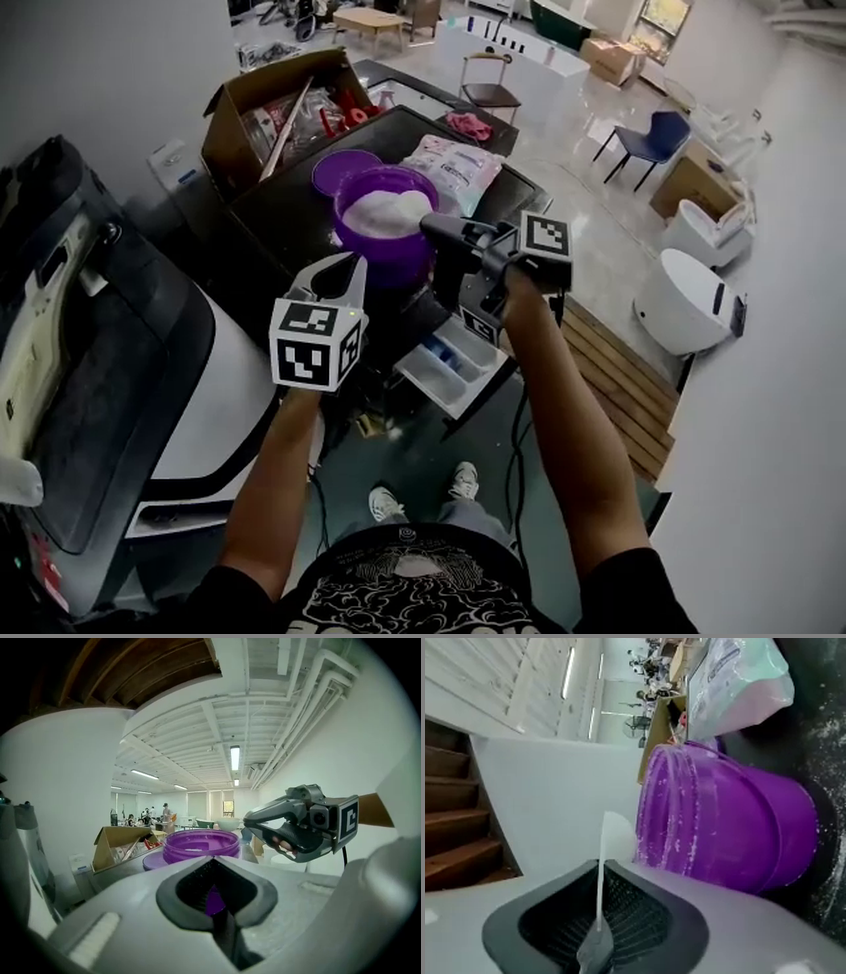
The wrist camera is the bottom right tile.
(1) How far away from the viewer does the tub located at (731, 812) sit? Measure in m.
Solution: Around 0.131 m.
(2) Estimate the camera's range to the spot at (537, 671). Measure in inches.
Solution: Around 86.7 in.
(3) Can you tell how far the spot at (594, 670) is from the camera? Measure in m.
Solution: Maybe 3.812 m.
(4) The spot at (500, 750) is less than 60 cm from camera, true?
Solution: nope
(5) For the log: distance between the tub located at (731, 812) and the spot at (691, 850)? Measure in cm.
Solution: ~4.0 cm
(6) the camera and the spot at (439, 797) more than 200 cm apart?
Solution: nope
